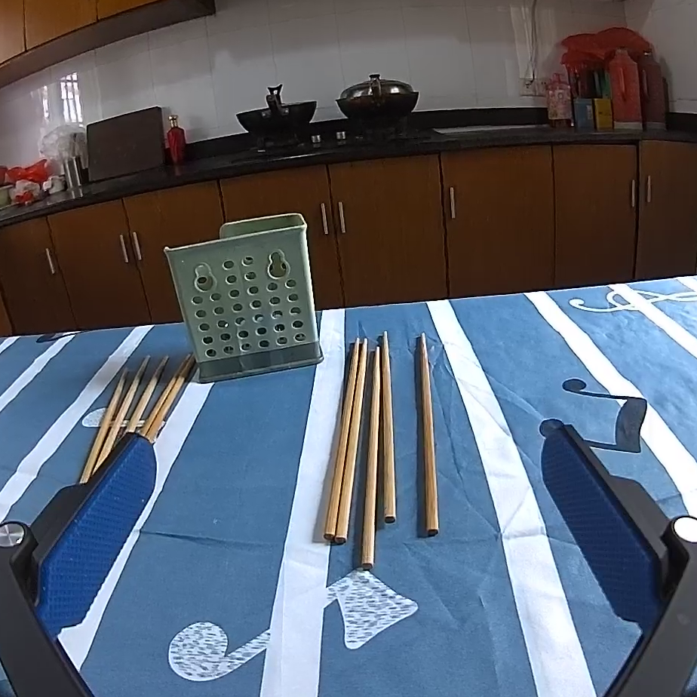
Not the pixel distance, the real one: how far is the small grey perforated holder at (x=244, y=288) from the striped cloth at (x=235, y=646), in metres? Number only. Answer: 0.309
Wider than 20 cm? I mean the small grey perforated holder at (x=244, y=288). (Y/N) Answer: N
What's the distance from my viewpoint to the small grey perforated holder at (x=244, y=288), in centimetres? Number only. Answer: 42.9
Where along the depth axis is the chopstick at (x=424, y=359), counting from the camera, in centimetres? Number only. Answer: 44.6
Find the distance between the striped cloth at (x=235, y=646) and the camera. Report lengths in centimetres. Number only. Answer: 19.0
